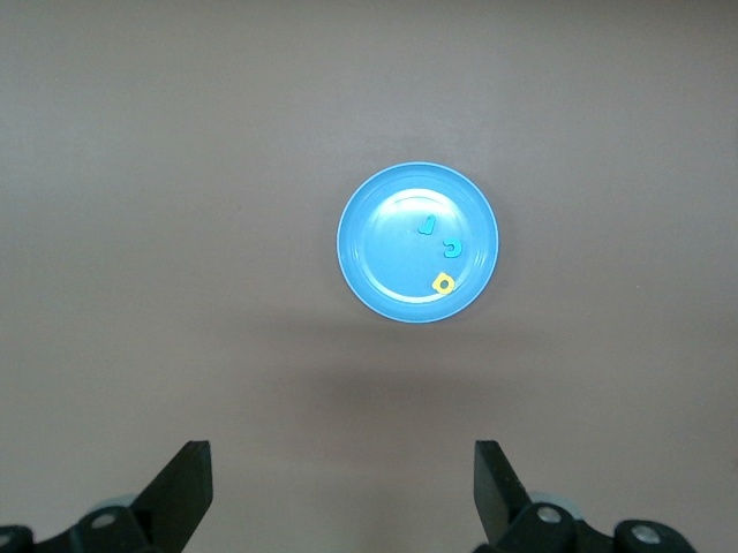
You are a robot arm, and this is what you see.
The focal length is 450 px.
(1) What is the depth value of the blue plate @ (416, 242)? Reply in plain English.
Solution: Relative to the camera, the blue plate @ (416, 242) sits at a depth of 56.6 cm.
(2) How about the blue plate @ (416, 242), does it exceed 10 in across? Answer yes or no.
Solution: no
